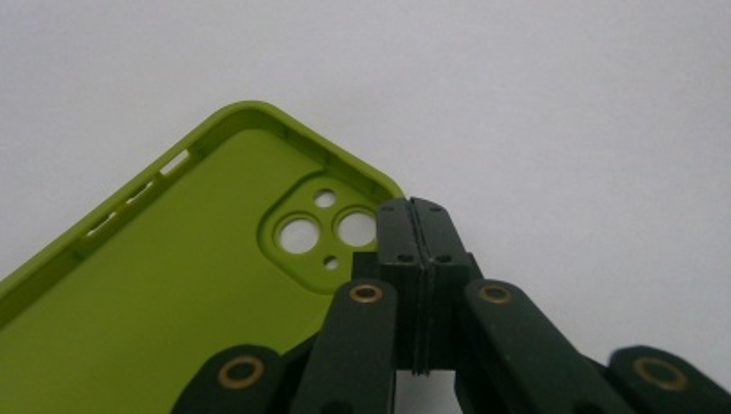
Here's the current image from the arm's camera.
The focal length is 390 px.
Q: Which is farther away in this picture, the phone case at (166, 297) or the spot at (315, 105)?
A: spot at (315, 105)
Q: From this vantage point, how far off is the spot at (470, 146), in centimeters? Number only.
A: 14.1
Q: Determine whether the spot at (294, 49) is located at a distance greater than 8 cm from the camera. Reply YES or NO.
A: YES.
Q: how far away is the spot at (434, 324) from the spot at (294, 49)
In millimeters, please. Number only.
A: 139
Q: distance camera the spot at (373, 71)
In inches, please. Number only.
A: 6.3
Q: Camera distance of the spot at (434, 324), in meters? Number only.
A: 0.069
